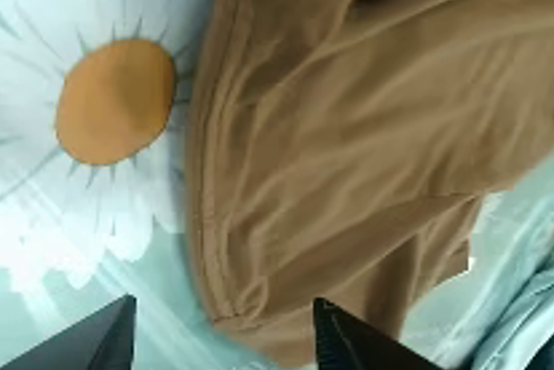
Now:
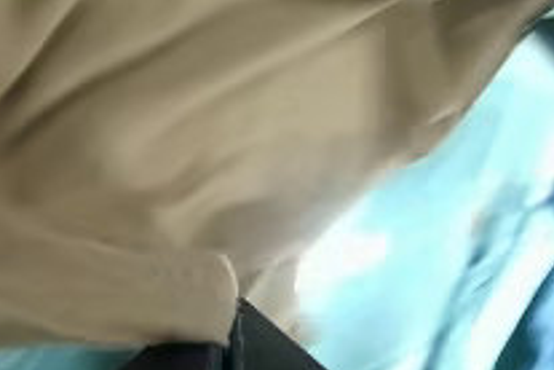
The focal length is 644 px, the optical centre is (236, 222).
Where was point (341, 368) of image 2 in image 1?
[436, 318]
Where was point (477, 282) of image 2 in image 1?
[544, 285]
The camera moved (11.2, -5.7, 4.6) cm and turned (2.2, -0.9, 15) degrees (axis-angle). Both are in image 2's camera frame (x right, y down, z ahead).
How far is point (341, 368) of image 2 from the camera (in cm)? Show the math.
In image 1: (436, 318)
Lens distortion: small
With the camera's turn undone = (436, 318) rotated by (-2.2, 0.9, -15) degrees = (470, 287)
Shift in x = 470 − 341 = 129 px
Pixels from centre = 470 − 236 = 234 px
Depth = (focal length × move right − pixels from centre × move ahead) ÷ shift = (644 × 11.2 − 234 × 4.6) ÷ 129 = (7212.8 − 1076.4) ÷ 129 = 6136.4 ÷ 129 = 47.6 cm
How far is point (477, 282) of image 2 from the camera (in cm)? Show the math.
In image 1: (544, 285)
Lens distortion: small
With the camera's turn undone = (544, 285) rotated by (-2.2, 0.9, -15) degrees = (566, 226)
Shift in x = 566 − 477 = 89 px
Pixels from centre = 566 − 236 = 330 px
Depth = (focal length × move right − pixels from centre × move ahead) ÷ shift = (644 × 11.2 − 330 × 4.6) ÷ 89 = (7212.8 − 1518) ÷ 89 = 5694.8 ÷ 89 = 64.0 cm
